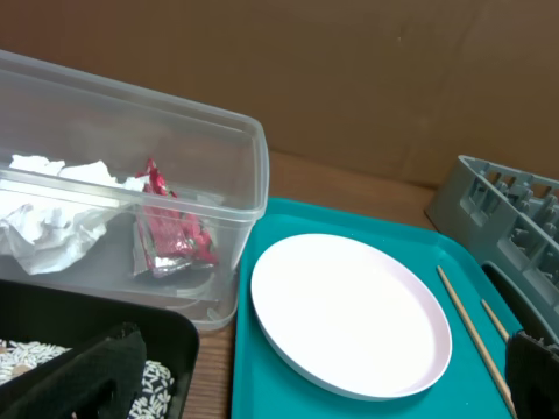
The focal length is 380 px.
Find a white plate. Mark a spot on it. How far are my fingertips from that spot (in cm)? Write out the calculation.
Where the fingertips would meet: at (324, 344), depth ≈ 9.5 cm
White plate: at (353, 320), depth ≈ 34.3 cm
Forward = object depth − fingertip depth = 34.3 − 9.5 = 24.8 cm
Right of the fingertips ≈ 2.4 cm
Down from the fingertips ≈ 6.6 cm
Total distance = √(forward² + right² + down²) = √(24.8² + 2.4² + 6.6²) = 25.8 cm
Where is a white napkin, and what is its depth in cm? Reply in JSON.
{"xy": [44, 226], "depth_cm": 24.5}
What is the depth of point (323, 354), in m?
0.300
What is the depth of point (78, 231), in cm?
25.6
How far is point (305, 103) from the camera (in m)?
0.583
